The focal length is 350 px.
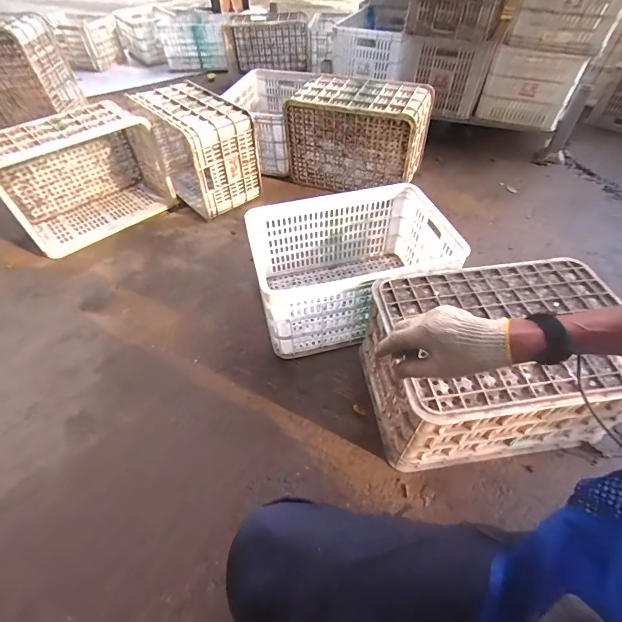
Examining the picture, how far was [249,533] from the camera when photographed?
0.978 ft

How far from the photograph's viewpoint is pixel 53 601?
63.8cm

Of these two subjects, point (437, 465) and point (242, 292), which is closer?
point (437, 465)

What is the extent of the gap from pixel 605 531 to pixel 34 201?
5.714ft

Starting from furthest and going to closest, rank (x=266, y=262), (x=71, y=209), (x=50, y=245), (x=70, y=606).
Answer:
(x=71, y=209) > (x=50, y=245) > (x=266, y=262) > (x=70, y=606)

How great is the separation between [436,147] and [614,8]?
65.9 cm

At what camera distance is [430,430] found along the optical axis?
628 mm

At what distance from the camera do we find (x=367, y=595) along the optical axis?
284 millimetres

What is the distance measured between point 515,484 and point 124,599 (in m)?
0.81

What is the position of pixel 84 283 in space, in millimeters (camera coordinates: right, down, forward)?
(-737, -90, 1128)

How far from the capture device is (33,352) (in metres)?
0.97

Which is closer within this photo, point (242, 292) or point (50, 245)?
point (242, 292)

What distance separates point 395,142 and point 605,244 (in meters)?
0.80

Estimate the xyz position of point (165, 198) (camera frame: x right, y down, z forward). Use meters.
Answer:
(-0.594, -0.458, 1.410)

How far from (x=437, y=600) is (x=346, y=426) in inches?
21.04

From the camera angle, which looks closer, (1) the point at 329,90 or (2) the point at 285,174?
(1) the point at 329,90

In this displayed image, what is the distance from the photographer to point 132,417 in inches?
33.50

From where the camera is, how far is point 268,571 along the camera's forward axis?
26.8cm

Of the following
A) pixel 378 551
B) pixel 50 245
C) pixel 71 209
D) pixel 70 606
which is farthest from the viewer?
pixel 71 209

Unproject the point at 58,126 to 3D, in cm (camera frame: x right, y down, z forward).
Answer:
(-84.6, -61.8, 115.9)

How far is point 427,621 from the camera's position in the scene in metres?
0.29

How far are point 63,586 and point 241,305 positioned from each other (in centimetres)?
71.4

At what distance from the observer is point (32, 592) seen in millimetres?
646
